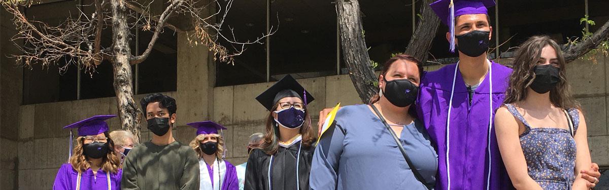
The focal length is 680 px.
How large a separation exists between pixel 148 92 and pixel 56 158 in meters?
2.31

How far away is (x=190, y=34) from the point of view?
40.3ft

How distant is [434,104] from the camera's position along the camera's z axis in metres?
3.72

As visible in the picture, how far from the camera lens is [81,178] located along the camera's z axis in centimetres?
598

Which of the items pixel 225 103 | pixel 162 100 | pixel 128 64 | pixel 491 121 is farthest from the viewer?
pixel 225 103

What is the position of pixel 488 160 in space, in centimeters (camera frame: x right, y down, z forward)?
(95, 34, 349)

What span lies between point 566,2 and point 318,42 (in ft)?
14.2

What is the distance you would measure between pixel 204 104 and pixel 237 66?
0.93 meters

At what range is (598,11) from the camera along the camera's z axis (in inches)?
409

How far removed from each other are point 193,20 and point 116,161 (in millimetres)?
5688

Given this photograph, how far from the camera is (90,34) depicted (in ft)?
40.9

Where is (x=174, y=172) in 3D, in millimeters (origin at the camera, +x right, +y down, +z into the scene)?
(-1086, 646, 5668)

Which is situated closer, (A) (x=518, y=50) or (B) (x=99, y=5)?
(A) (x=518, y=50)

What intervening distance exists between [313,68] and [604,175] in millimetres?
4956

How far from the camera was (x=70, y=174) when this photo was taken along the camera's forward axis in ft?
19.7

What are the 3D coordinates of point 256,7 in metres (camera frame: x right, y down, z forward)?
(-0.91, -1.65, 12.70)

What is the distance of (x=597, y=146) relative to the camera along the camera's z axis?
971cm

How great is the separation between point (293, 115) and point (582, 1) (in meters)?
7.46

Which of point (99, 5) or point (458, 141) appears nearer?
point (458, 141)

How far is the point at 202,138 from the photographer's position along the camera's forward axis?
7.66 m

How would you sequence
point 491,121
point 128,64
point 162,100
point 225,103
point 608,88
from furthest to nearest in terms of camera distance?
point 225,103
point 608,88
point 128,64
point 162,100
point 491,121

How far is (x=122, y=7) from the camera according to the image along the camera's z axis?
8367 mm

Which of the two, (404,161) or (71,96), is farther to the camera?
(71,96)
